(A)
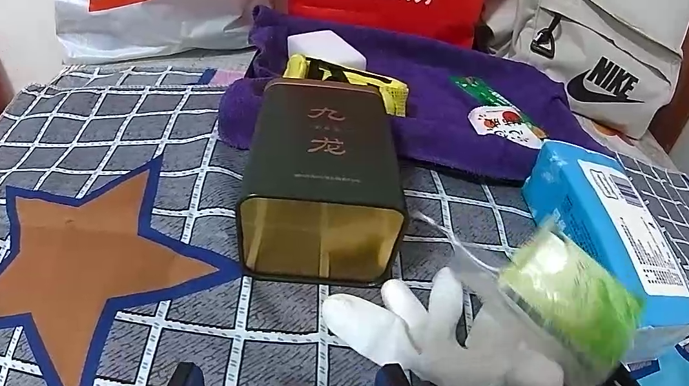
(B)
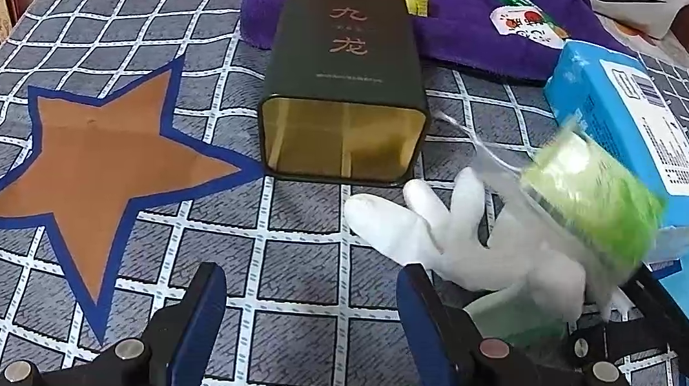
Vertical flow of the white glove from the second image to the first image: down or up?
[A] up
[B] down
B
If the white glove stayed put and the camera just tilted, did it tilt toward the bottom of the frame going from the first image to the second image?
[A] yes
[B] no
A
